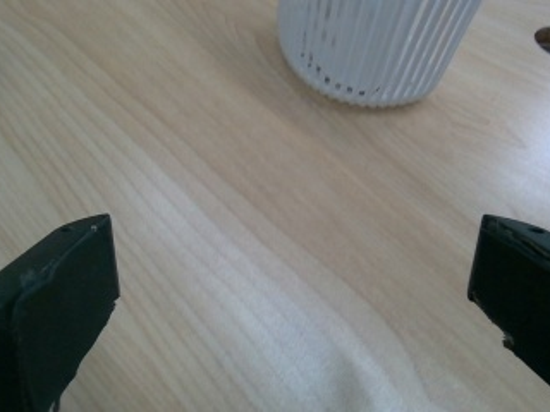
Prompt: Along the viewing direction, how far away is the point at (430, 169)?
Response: Its depth is about 8.4 inches.

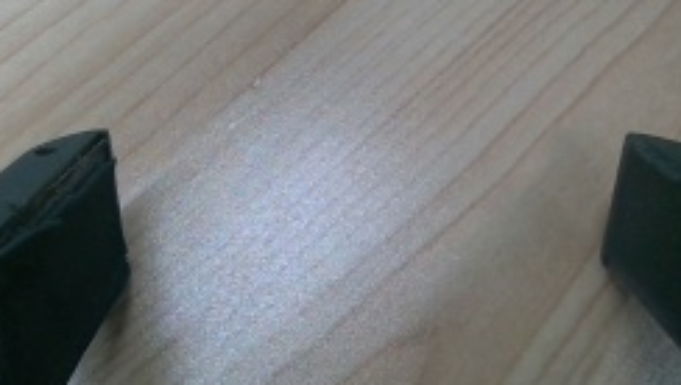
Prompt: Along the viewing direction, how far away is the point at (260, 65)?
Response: Its depth is about 4.6 inches.

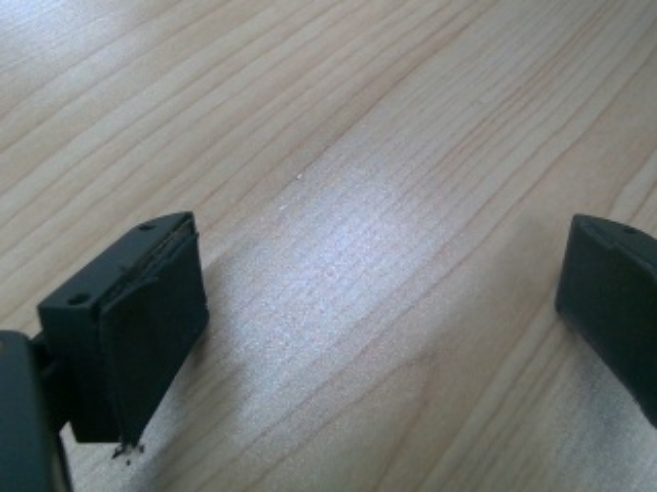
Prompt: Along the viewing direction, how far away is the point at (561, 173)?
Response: Its depth is about 4.6 inches.

